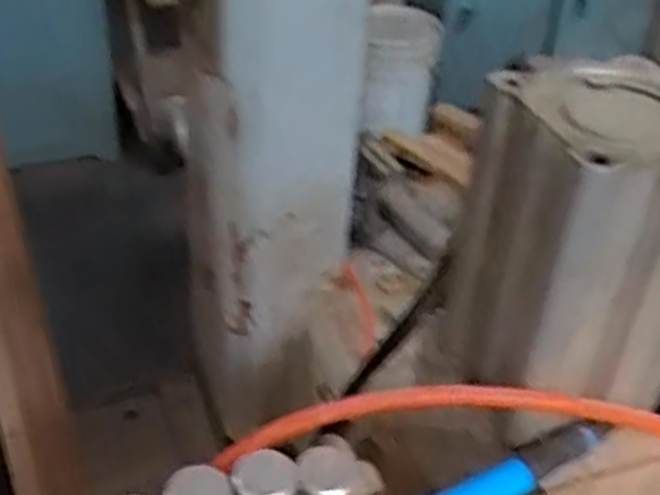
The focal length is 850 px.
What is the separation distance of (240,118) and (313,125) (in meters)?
0.073

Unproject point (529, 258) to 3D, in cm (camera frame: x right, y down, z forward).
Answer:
(6.6, 0.4, 28.6)

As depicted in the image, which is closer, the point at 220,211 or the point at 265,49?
the point at 265,49

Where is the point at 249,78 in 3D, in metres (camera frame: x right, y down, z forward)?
(-0.069, -0.145, 0.727)

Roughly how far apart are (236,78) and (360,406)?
19.23 inches

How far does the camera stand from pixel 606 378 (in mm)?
309

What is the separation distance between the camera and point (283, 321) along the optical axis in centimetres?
99.6

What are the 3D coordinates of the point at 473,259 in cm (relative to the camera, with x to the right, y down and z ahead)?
(5.4, 0.5, 32.6)

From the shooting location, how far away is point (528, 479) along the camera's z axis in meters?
0.299

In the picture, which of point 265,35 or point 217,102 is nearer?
point 265,35

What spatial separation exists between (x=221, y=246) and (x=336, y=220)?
12.9cm

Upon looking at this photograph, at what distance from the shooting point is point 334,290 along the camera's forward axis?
97.8 cm

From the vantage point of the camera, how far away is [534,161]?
0.270 m

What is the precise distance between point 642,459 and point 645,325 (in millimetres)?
54

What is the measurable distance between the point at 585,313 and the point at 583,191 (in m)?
0.053

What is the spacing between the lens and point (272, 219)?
0.886m

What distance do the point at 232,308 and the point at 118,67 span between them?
6.645 ft

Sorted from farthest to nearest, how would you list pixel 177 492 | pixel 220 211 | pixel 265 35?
pixel 220 211 > pixel 265 35 > pixel 177 492

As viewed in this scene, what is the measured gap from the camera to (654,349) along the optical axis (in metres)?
0.309

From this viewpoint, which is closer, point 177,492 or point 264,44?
point 177,492

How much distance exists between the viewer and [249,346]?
3.338 ft

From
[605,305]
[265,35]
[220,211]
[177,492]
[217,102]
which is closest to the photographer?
[177,492]

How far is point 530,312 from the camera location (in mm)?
288
